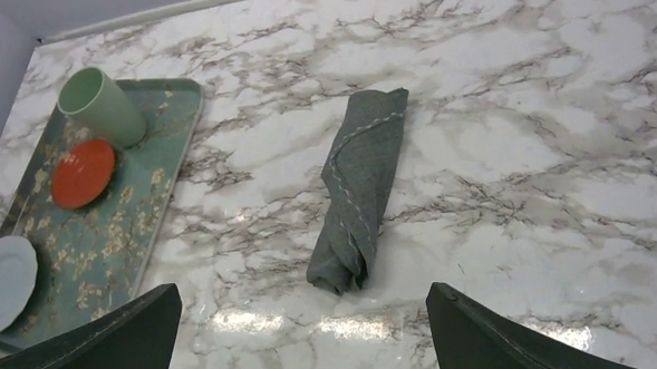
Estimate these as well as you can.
For the fingers to line up with the grey napkin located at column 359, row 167, the hand should shift 2.0 inches right.
The gripper's remaining advance to be level with the grey napkin is 11.2 inches.
